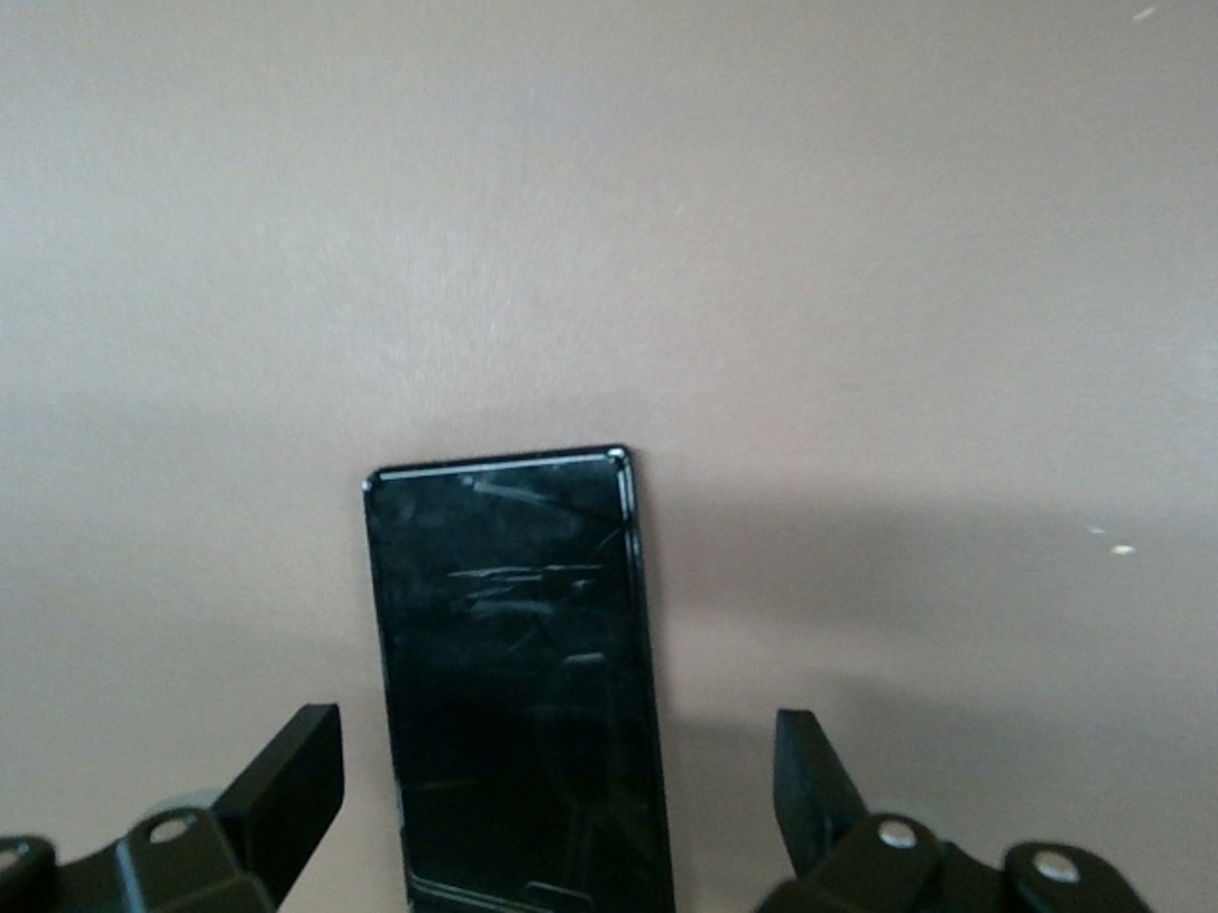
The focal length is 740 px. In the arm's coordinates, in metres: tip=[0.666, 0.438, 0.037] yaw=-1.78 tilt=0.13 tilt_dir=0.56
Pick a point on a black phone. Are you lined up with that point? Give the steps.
Black phone: pixel (505, 556)
Going straight down, the gripper lands at: (581, 685)
Error right in the image ≈ -0.020 m
Error up in the image ≈ 0.035 m
Image right, in the arm's axes = (cos(yaw), sin(yaw)) = (cos(-1.78), sin(-1.78)) = (-0.208, -0.978)
Image up, in the arm's axes = (-sin(yaw), cos(yaw)) = (0.978, -0.208)
Move = error right × image right + error up × image up = -0.020 × (-0.208, -0.978) + 0.035 × (0.978, -0.208) = (0.038, 0.012) m
Target = tip + move = (0.666, 0.438) + (0.038, 0.012) = (0.704, 0.450) m
Distance to move = √(0.038² + 0.012²) = 0.040 m
Lined up (within 0.02 m)? 0.040 ≥ 0.02, so no
